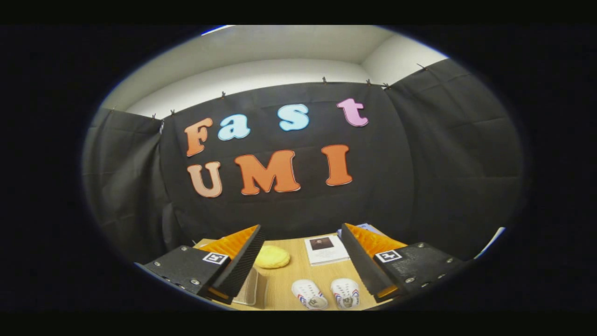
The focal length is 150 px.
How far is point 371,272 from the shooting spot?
0.07m

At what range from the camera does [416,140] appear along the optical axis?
849mm

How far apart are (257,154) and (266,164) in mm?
85

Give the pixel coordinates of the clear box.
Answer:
(249, 287)

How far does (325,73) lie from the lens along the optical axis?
1060mm

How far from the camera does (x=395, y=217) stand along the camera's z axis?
0.93m

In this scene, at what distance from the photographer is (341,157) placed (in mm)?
886

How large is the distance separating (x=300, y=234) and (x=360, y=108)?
1023mm

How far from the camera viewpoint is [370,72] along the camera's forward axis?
3.717ft

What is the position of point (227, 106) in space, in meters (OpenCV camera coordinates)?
(-0.490, -0.507, 0.824)

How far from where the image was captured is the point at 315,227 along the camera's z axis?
89.2cm

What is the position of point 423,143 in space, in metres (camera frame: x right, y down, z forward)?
(0.845, -0.245, 0.801)

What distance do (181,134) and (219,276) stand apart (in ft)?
3.85

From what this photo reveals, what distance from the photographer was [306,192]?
0.88 m

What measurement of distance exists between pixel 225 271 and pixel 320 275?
1.936 feet
